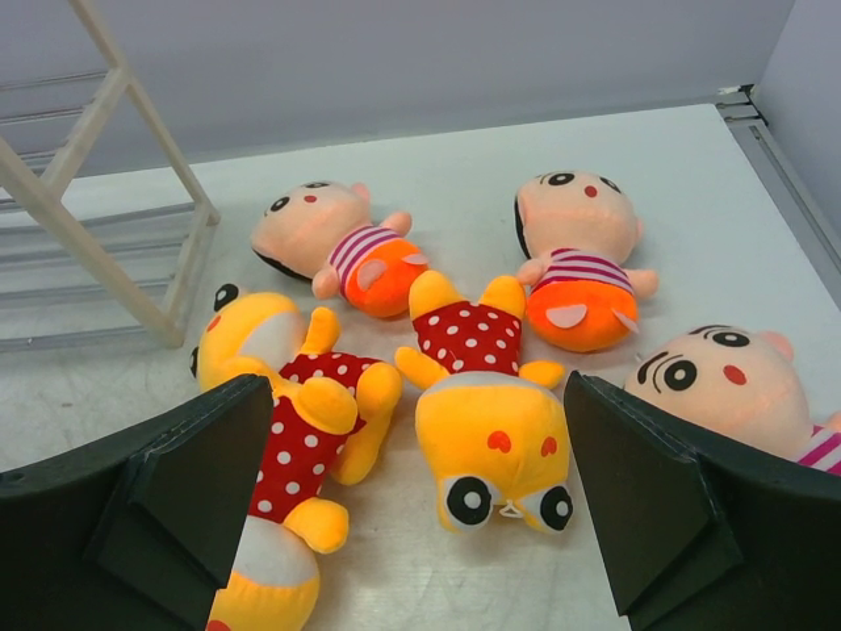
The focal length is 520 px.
Prompt: Suppose the picture is mirrored top-to-bottom. Is the yellow-orange stuffed toy at [489, 414] then to the left or right of the pink stuffed toy at [728, 380]? Return JSON.
Response: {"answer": "left"}

Prompt: To push the pink stuffed toy at [728, 380] off the nearer of the photo's left and right edges, which side of it do I poke, right or left? Return JSON.
Response: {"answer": "left"}

